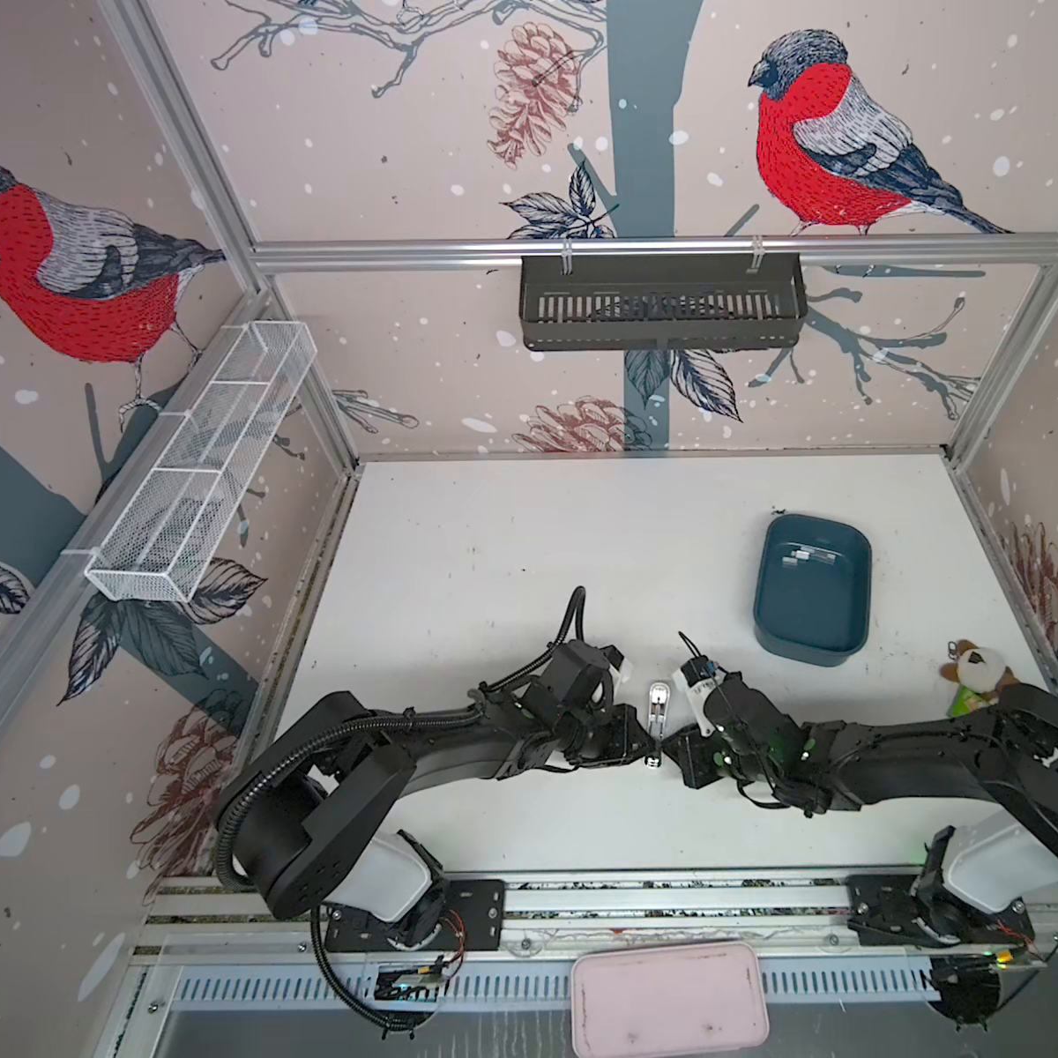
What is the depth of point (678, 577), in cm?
106.1
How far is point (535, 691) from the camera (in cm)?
71.6
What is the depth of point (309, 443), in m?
1.17
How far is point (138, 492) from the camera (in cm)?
70.4
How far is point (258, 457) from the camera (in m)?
0.81
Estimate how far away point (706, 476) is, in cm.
122.7
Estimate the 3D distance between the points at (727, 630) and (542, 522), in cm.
37.2
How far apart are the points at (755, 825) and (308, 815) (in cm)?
56.8
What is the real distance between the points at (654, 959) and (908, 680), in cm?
51.9
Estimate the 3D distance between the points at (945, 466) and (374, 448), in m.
1.10
